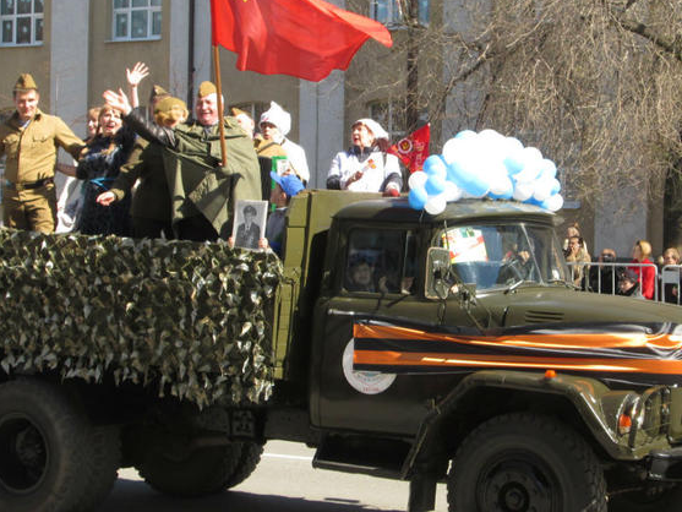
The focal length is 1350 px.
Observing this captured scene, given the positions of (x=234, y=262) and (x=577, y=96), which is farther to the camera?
(x=577, y=96)

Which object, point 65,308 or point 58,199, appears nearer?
point 65,308

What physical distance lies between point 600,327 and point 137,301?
2874 millimetres

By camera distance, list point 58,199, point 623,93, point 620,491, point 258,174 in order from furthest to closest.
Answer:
point 623,93 → point 58,199 → point 258,174 → point 620,491

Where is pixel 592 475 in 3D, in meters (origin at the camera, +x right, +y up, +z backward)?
(1.29, -1.13, -6.94)

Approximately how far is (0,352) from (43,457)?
0.79 metres

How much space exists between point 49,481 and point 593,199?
1443 centimetres

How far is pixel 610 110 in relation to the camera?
18738 millimetres

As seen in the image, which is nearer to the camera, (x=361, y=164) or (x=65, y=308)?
(x=65, y=308)

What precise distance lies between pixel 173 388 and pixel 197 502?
170 centimetres

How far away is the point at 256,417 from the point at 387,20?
19.4 metres

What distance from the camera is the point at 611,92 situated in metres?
19.0

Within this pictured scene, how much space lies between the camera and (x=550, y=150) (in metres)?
19.5

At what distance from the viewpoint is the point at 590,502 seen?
6907mm

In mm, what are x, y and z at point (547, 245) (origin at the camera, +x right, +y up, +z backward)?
(1270, 63, -8258)

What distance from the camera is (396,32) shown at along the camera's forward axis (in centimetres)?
2423

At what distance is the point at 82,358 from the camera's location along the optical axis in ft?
28.2

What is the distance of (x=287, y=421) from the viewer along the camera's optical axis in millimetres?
8197

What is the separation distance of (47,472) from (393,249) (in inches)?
104

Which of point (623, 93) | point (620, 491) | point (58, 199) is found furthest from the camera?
point (623, 93)

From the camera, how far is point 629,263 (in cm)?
1705

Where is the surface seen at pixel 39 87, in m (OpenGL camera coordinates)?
(-7.30, 4.09, -32.95)

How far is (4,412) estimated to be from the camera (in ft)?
28.8
